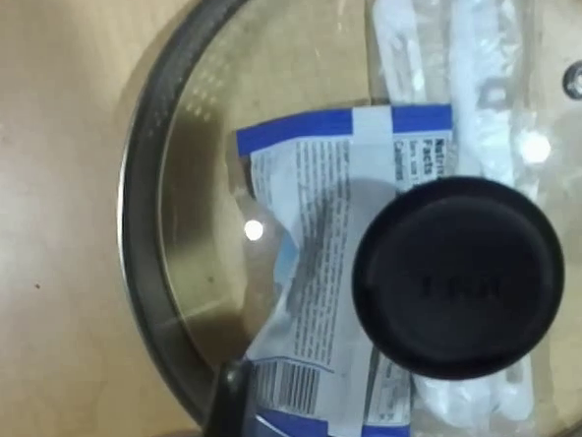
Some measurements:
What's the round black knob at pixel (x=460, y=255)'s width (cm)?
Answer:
About 5.3 cm.
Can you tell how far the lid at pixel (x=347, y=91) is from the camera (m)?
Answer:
About 0.250 m.
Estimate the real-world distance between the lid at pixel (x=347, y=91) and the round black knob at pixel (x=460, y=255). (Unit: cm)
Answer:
About 9.9 cm.
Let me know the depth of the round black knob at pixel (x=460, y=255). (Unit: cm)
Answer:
About 17.9 cm.
